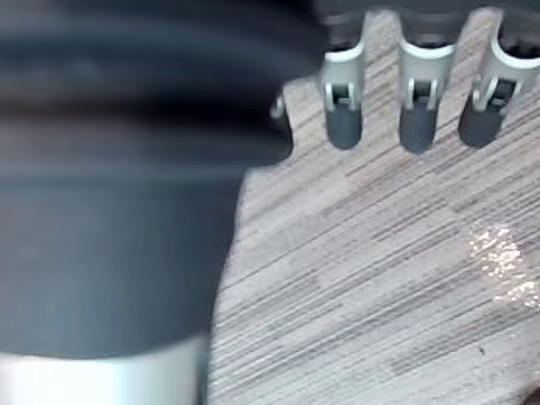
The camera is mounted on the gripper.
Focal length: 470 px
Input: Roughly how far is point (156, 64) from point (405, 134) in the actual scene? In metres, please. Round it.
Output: 0.16
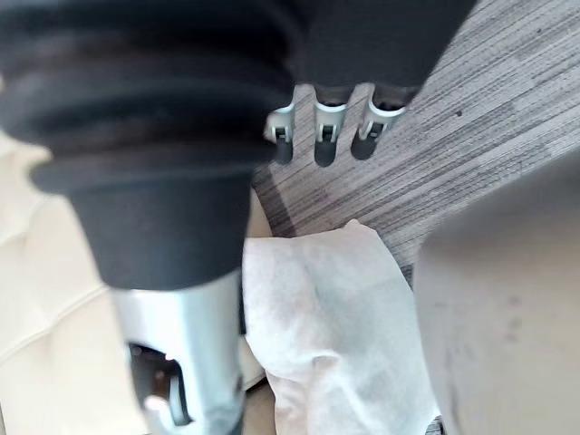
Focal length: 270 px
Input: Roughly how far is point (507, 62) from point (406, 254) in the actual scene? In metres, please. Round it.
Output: 0.39
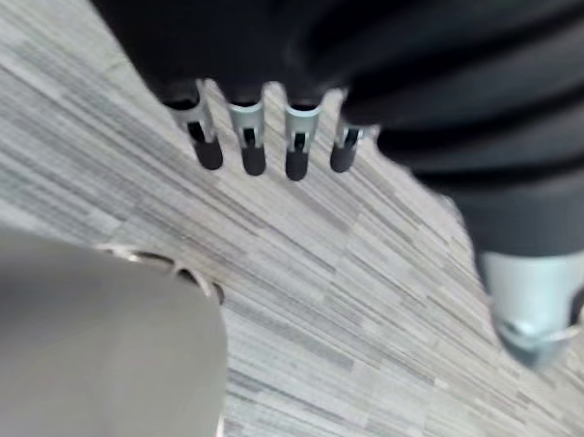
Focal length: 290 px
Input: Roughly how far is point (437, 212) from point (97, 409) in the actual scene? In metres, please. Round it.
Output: 0.94
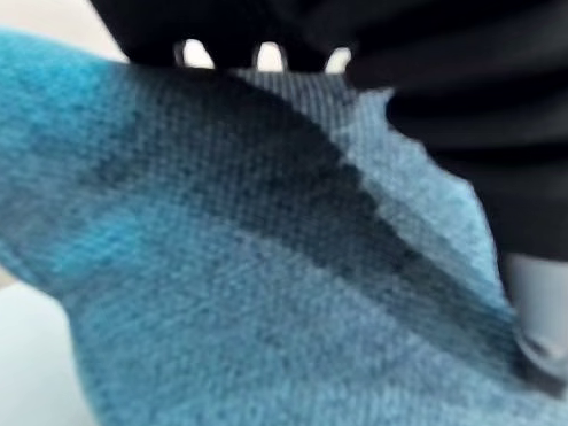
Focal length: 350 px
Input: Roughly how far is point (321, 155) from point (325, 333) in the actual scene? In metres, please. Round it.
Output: 0.05
